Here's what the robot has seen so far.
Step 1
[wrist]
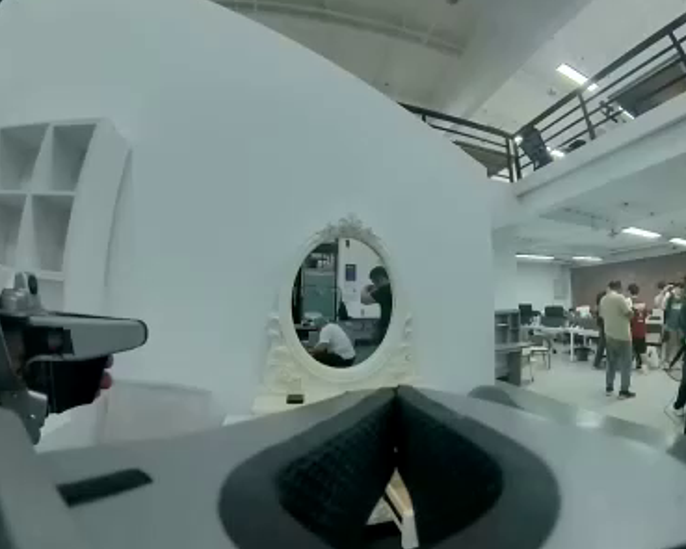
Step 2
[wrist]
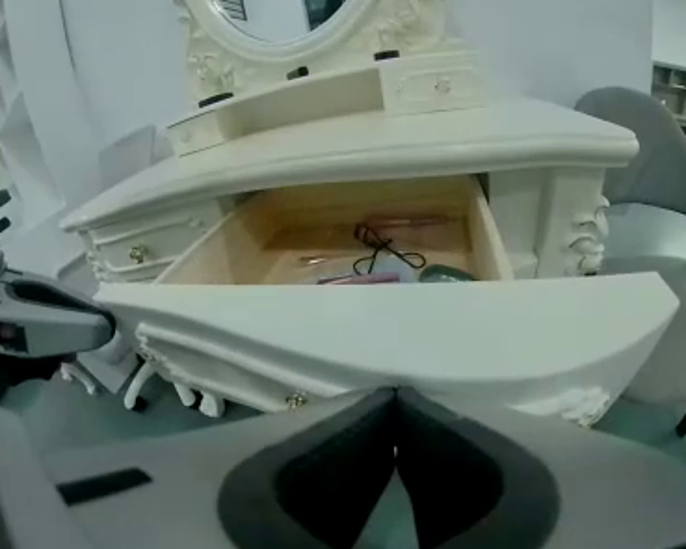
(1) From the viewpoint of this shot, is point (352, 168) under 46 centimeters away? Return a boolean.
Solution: True
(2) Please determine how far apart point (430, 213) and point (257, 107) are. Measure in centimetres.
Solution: It comes to 48 centimeters.
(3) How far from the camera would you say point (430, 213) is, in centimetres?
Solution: Depth: 37 centimeters.
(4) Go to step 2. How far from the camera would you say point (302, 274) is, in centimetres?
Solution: Depth: 35 centimeters.
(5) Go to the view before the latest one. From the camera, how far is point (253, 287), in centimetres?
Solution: About 113 centimeters from the camera.
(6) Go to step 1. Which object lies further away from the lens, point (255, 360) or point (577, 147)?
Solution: It would be point (577, 147).
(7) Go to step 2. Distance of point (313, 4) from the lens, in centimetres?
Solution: Roughly 48 centimeters.
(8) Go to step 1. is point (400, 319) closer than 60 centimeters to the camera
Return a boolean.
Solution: False
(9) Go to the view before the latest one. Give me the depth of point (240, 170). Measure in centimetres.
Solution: Its depth is about 114 centimeters.
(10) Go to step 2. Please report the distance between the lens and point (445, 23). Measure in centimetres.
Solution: It's roughly 42 centimeters from the lens.
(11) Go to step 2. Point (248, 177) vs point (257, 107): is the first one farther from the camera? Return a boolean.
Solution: False
